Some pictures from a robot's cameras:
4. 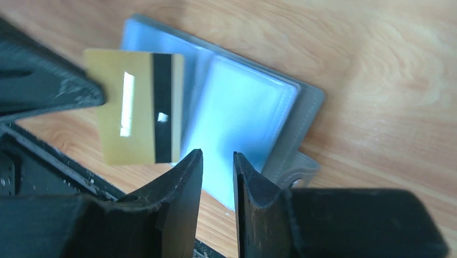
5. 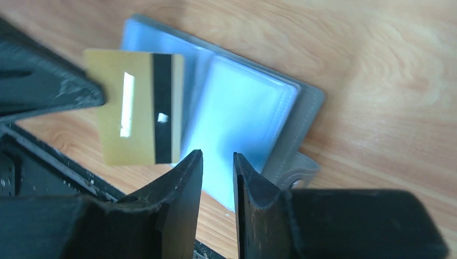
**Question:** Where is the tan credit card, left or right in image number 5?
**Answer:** left

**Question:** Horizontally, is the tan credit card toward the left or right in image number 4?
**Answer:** left

